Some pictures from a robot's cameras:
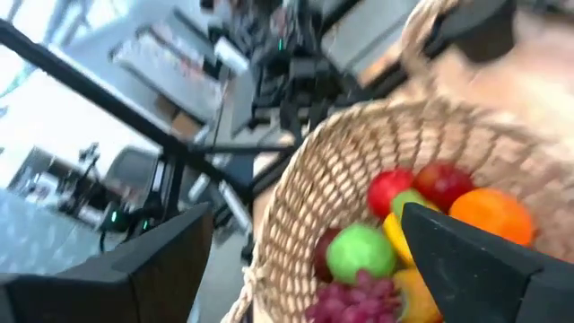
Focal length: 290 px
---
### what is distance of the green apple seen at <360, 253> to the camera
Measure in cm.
33.6 cm.

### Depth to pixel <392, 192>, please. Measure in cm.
39.8 cm.

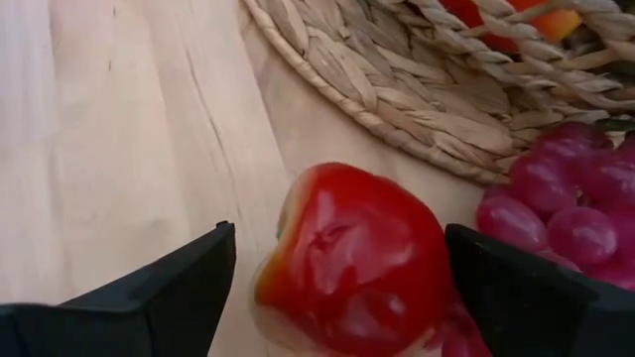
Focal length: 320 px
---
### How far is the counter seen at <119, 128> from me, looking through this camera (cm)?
14.8 cm.

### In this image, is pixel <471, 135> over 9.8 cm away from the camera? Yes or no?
Yes.

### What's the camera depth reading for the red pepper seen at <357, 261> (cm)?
8.8 cm.

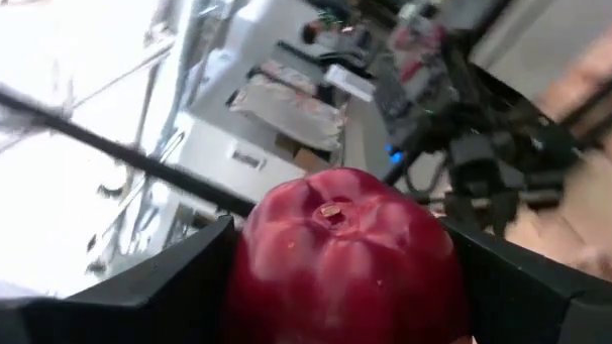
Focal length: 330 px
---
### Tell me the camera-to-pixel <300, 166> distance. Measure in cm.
511.3 cm.

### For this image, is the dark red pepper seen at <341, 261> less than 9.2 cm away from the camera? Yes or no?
Yes.

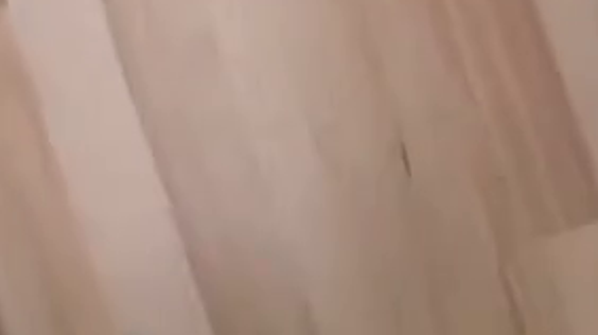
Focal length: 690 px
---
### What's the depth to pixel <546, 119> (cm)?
15.5 cm.

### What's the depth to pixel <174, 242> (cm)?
16.3 cm.

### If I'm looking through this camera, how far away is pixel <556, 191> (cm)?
15.4 cm.

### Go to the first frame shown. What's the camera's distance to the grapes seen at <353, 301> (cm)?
29.6 cm.

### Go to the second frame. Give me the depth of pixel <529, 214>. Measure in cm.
10.6 cm.

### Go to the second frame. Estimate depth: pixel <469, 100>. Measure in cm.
15.7 cm.

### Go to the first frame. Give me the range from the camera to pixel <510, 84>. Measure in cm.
45.8 cm.

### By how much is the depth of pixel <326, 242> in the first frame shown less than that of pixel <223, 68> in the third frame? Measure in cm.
430.8 cm.

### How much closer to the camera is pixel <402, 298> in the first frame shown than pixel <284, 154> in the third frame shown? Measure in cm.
485.1 cm.

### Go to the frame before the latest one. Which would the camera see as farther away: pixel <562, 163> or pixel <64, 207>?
Pixel <64, 207>.

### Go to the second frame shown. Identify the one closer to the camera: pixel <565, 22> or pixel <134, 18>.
Pixel <565, 22>.

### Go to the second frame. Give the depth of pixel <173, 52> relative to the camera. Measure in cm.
16.5 cm.

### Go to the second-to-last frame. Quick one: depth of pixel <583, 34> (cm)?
165.7 cm.

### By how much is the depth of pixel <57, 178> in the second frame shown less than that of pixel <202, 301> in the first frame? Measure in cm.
203.5 cm.

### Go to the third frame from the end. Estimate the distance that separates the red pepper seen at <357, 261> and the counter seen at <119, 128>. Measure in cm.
12.8 cm.

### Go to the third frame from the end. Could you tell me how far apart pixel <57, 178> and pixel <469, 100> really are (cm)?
19.3 cm.

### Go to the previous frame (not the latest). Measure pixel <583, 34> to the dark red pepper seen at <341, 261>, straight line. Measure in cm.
225.3 cm.

